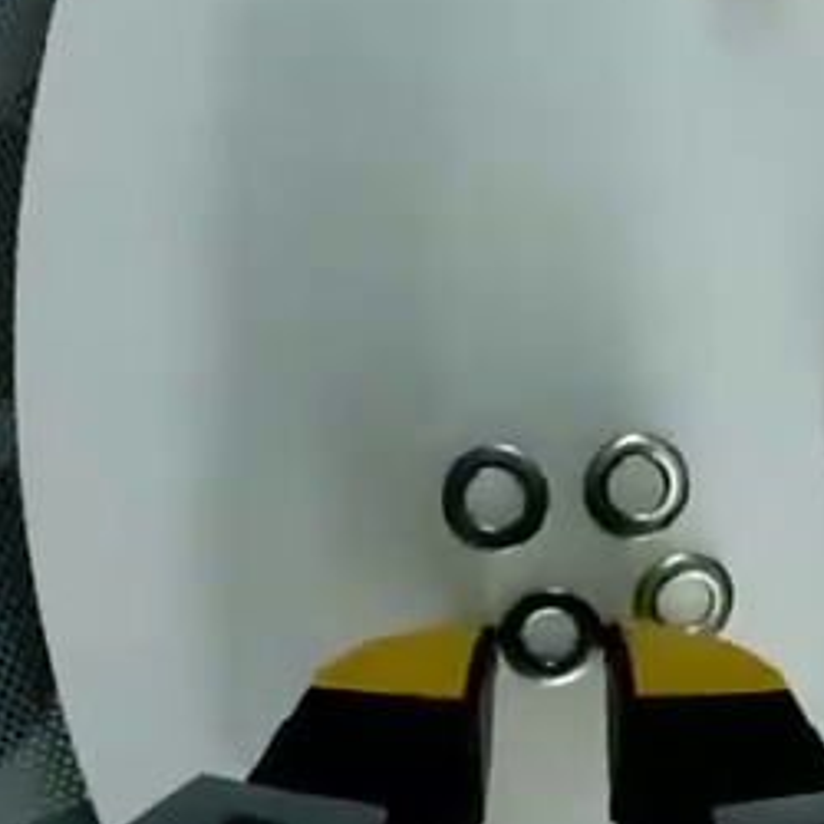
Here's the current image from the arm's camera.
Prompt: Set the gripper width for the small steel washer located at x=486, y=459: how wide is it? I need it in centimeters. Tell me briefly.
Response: The small steel washer located at x=486, y=459 measures 1.9 cm across.

